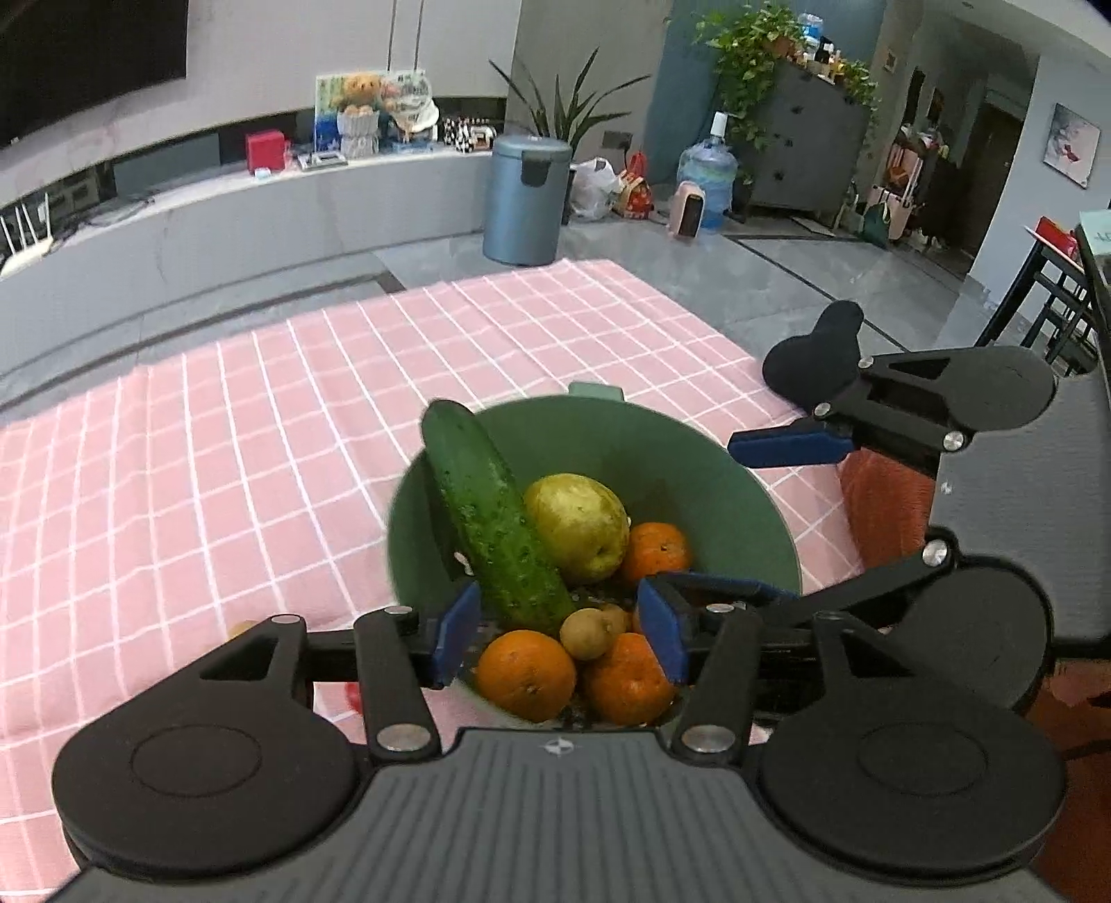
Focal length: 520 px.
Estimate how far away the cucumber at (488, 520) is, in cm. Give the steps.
True size ≈ 3.5 cm
Edge pixels: (456, 536), (524, 503)
Size in the image = √((524 − 456)² + (536 − 503)²) = 76 px
Distance = focal length × true size ÷ size in the image = 520 × 3.5 ÷ 76 = 23.9 cm
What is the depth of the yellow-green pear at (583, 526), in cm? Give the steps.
True size ≈ 6.1 cm
Edge pixels: (555, 473), (610, 576)
Size in the image = √((610 − 555)² + (576 − 473)²) = 117 px
Distance = focal length × true size ÷ size in the image = 520 × 6.1 ÷ 117 = 27.1 cm
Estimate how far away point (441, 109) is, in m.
1.549
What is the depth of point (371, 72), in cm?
129.8
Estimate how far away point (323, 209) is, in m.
1.345
